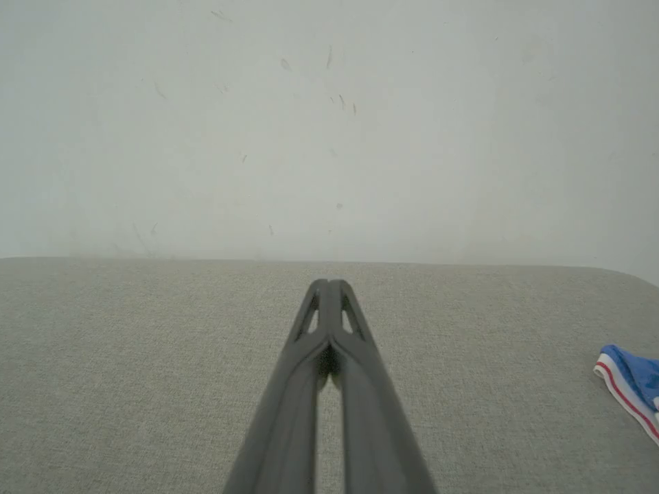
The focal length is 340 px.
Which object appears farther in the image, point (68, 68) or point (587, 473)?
point (68, 68)

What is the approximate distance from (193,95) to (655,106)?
0.703 m

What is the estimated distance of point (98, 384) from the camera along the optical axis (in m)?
0.258

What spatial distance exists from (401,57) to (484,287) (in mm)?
347

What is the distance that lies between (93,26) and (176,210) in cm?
29.1

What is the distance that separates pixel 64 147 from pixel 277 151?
14.47 inches

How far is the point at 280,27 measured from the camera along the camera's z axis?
499 mm

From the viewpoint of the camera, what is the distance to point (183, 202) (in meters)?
0.606

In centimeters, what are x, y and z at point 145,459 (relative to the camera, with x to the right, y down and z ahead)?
(-11.6, 13.3, 20.0)

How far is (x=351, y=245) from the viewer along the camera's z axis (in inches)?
24.27

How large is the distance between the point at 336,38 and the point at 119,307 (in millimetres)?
455

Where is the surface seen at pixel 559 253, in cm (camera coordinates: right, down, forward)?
(41.2, 1.1, 59.5)

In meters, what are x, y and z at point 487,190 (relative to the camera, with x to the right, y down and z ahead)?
(0.260, -0.093, 0.563)

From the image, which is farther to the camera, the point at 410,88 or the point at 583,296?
the point at 410,88

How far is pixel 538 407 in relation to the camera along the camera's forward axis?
23.2 cm

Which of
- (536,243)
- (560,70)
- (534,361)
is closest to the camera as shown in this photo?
(534,361)

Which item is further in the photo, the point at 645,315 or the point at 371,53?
the point at 371,53

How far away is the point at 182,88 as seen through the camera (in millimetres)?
536

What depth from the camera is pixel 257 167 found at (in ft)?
1.882

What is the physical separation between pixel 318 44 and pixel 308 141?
0.133 meters

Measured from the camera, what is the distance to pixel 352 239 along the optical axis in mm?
611

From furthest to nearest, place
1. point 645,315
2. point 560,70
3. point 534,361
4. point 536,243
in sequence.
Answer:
point 536,243 > point 560,70 > point 645,315 > point 534,361

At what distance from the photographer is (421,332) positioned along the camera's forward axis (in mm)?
309
